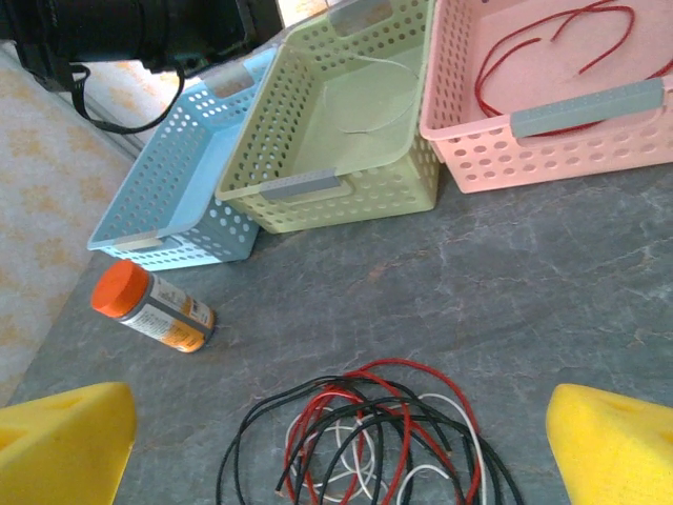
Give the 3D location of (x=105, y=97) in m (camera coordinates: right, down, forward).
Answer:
(-0.431, -0.278, 0.747)

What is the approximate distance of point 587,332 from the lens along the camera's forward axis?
0.255 m

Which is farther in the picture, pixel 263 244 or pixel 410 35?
pixel 410 35

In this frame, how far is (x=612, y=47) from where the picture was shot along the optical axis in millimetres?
350

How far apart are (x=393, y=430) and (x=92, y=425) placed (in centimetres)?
23.9

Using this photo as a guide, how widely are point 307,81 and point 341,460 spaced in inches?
18.32

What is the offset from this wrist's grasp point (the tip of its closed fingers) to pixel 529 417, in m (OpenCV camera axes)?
(0.114, 0.066, 0.153)

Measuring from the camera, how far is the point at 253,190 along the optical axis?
37.3cm

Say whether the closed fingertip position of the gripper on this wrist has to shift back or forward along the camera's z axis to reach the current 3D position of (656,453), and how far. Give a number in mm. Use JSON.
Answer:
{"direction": "back", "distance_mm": 30}

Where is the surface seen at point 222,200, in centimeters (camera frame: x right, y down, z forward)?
(-11.5, -4.7, 39.8)

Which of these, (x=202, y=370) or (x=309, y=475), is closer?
(x=309, y=475)

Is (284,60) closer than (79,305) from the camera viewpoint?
Yes

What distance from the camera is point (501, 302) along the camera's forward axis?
29.3cm

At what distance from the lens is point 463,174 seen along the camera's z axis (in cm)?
33.3

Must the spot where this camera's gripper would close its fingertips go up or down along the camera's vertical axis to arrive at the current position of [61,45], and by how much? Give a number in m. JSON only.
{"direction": "up", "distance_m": 0.146}

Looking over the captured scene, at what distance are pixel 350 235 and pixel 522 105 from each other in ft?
0.652

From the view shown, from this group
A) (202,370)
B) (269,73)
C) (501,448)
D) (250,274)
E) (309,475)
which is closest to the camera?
(501,448)

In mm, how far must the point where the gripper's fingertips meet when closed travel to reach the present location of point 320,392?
232

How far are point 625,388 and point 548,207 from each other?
0.453ft

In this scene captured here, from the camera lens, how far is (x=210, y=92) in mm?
619

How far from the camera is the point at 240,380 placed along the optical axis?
1.231 feet

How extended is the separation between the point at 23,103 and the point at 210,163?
35.7 centimetres

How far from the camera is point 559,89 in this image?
363 millimetres

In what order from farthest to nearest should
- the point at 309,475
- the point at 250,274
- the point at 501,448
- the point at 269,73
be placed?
the point at 269,73 > the point at 250,274 > the point at 309,475 > the point at 501,448

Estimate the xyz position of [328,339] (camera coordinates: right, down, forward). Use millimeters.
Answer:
(-10, 77, 350)

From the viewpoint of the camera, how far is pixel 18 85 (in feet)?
2.238

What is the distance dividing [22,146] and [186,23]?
59.3 cm
